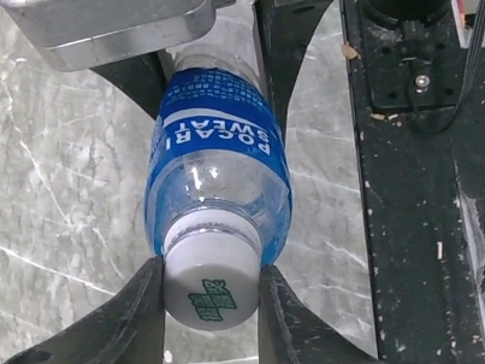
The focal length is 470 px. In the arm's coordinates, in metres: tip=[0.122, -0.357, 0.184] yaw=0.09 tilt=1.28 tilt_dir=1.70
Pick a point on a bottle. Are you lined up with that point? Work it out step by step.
Bottle: pixel (218, 198)
Spot straight below the gripper: (218, 274)
Error right in the image ≈ 0.002 m
Error up in the image ≈ 0.021 m
Image right, in the arm's axes = (cos(yaw), sin(yaw)) = (cos(0.09), sin(0.09)) = (0.996, 0.090)
Image up, in the arm's axes = (-sin(yaw), cos(yaw)) = (-0.090, 0.996)
Move = error right × image right + error up × image up = 0.002 × (0.996, 0.090) + 0.021 × (-0.090, 0.996) = (0.000, 0.021) m
Target = tip + move = (0.122, -0.357) + (0.000, 0.021) = (0.122, -0.336) m
Length of the move = √(0.000² + 0.021²) = 0.021 m
Lined up (within 0.02 m)? 0.021 ≥ 0.02, so no
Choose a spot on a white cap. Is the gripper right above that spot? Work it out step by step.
White cap: pixel (212, 246)
Spot straight below the gripper: (218, 274)
Error right in the image ≈ 0.002 m
Error up in the image ≈ 0.003 m
Image right, in the arm's axes = (cos(yaw), sin(yaw)) = (cos(0.09), sin(0.09)) = (0.996, 0.090)
Image up, in the arm's axes = (-sin(yaw), cos(yaw)) = (-0.090, 0.996)
Move = error right × image right + error up × image up = 0.002 × (0.996, 0.090) + 0.003 × (-0.090, 0.996) = (0.002, 0.003) m
Target = tip + move = (0.122, -0.357) + (0.002, 0.003) = (0.124, -0.354) m
Length of the move = √(0.002² + 0.003²) = 0.004 m
Lined up (within 0.02 m)? 0.004 < 0.02, so yes
